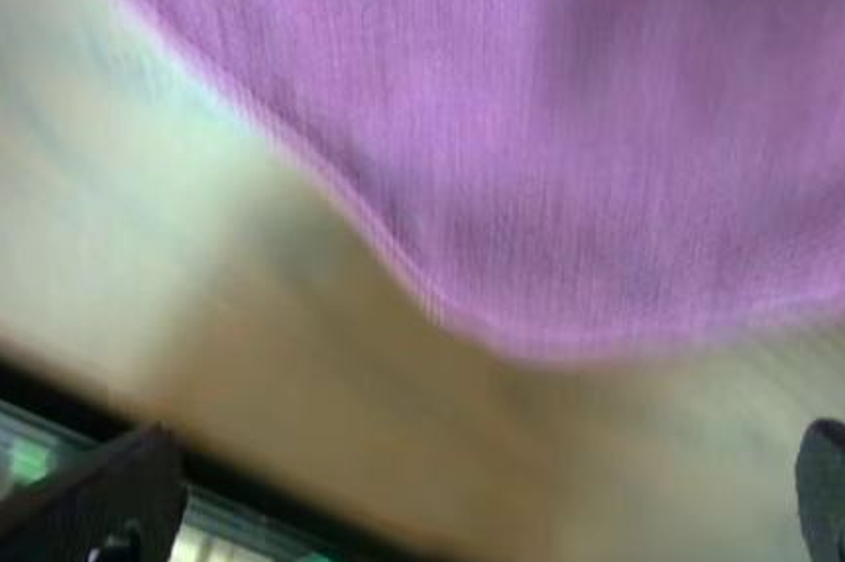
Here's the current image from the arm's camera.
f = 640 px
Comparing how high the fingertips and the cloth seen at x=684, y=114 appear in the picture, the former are lower.
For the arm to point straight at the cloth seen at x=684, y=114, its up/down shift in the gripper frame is 0.036 metres up.
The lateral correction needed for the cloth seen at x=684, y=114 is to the right.
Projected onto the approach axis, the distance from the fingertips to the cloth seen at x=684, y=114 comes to 0.074 metres.
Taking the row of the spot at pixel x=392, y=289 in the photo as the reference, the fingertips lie below it.
